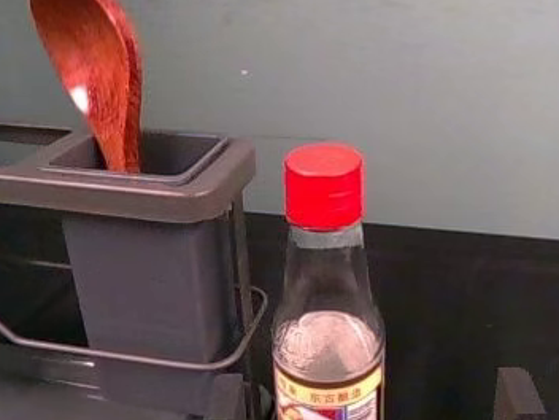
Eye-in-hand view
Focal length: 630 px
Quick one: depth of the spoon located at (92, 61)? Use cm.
Approximately 27 cm
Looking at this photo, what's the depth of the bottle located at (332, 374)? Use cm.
Approximately 25 cm
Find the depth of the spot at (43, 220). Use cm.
Approximately 58 cm
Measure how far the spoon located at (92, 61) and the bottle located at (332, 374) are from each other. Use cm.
Approximately 16 cm
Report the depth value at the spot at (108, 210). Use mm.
Approximately 238 mm
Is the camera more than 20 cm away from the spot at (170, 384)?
Yes
